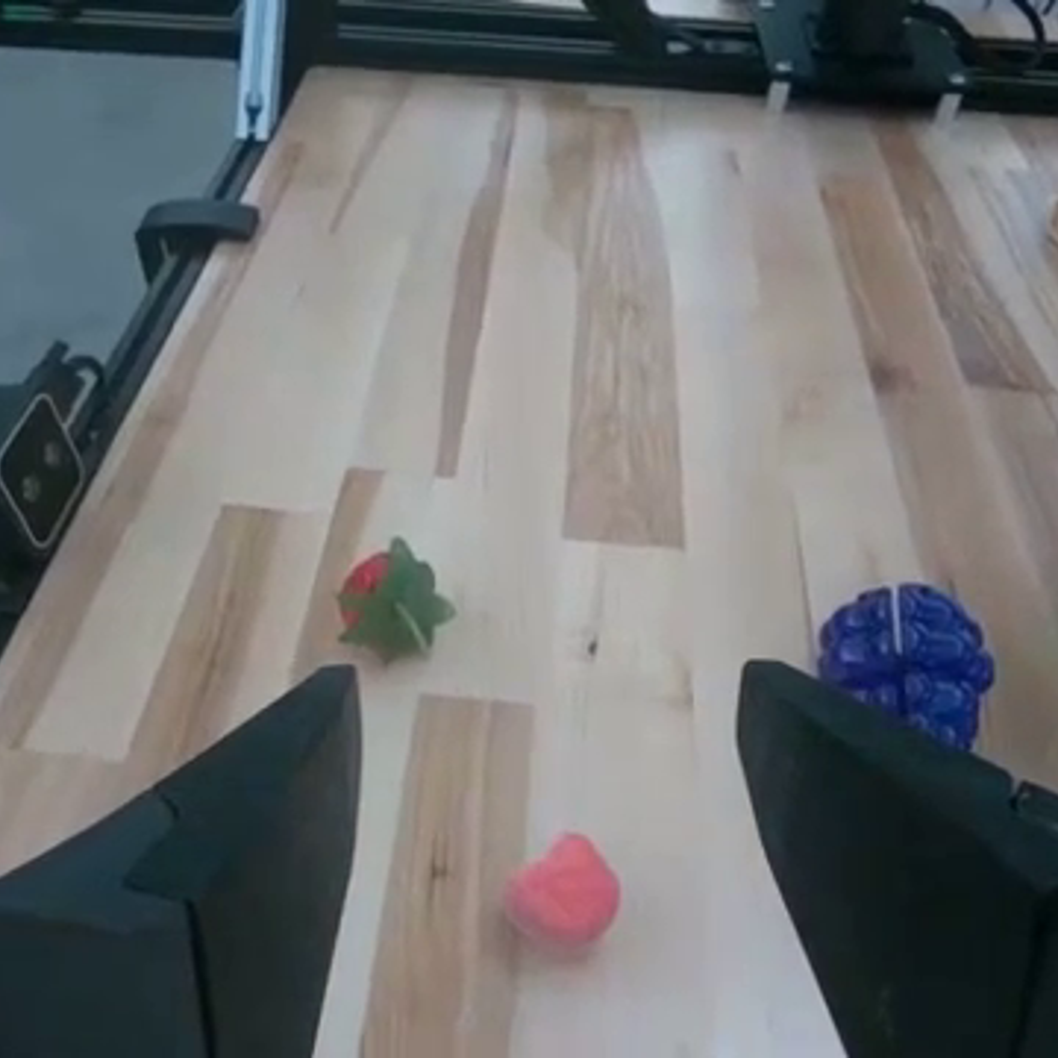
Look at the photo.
1. Give me the width of the small pink fruit located at (565,891), please. No need to be exact.
1 inch
2. Find the depth of the small pink fruit located at (565,891).
A. 6 inches B. 10 inches
B. 10 inches
